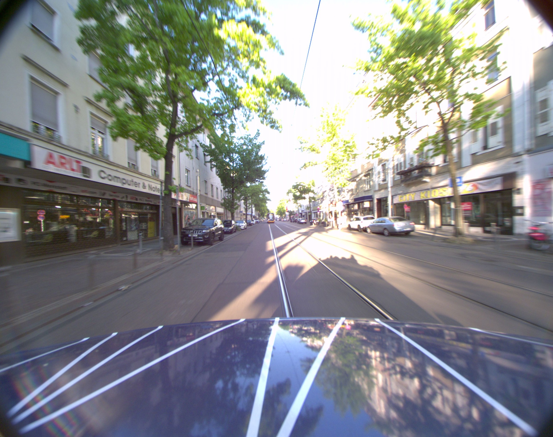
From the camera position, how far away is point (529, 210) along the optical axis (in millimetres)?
10385

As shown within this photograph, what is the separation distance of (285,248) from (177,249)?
5606 millimetres

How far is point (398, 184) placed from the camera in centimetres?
2075

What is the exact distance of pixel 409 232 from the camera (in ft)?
44.9

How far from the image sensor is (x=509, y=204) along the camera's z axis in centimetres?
1262

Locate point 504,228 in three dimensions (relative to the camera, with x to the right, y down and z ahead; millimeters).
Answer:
(14754, 523, 12612)

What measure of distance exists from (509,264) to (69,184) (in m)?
16.5

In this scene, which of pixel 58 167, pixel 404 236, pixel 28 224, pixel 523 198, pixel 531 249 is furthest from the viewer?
pixel 404 236

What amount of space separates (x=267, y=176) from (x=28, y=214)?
24.4 m

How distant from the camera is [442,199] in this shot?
50.1 ft

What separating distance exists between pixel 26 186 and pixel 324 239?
47.9 ft

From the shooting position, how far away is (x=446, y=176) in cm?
1495

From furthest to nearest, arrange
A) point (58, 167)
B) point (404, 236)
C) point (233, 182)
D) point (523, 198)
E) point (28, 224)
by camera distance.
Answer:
point (233, 182)
point (404, 236)
point (523, 198)
point (28, 224)
point (58, 167)

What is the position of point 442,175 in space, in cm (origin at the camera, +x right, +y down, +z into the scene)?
(1286, -356, 1518)

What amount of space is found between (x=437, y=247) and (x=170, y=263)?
1258 centimetres

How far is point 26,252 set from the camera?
725 cm

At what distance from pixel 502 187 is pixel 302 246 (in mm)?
12103

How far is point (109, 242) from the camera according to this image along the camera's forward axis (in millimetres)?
11056

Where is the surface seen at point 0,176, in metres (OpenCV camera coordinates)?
(-9.28, -1.47, 6.51)

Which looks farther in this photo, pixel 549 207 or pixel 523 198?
pixel 523 198

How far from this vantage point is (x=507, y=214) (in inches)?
497

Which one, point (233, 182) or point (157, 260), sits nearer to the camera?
point (157, 260)

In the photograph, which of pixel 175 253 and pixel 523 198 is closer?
pixel 175 253
